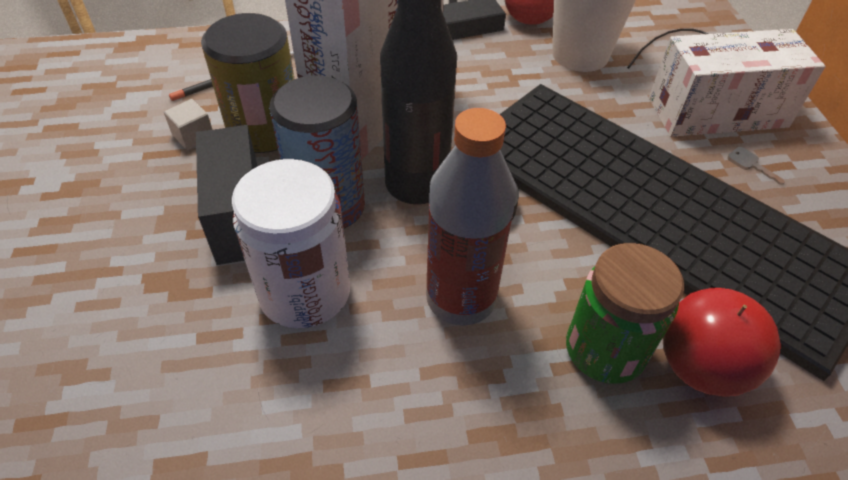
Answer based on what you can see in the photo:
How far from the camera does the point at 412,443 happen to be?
0.444 metres

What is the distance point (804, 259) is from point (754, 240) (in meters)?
0.040

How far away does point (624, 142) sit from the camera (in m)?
0.619

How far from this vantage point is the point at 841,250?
539 millimetres

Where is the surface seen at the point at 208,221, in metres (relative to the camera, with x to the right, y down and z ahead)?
(-0.166, -0.014, 0.497)

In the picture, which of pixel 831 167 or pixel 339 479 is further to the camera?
pixel 831 167

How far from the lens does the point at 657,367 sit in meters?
0.485

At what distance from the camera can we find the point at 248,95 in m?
0.567

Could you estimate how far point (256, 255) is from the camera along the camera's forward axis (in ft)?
1.415

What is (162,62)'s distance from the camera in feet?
2.343

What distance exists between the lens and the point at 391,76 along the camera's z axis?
487 mm

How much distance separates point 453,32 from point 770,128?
0.354m

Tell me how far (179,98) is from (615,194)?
0.450 meters

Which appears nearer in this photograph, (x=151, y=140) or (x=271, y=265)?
(x=271, y=265)

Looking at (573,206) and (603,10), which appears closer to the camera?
(573,206)

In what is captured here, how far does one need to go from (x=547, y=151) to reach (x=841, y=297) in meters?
0.269

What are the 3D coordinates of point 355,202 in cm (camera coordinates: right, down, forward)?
(-5.8, -3.2, 55.0)
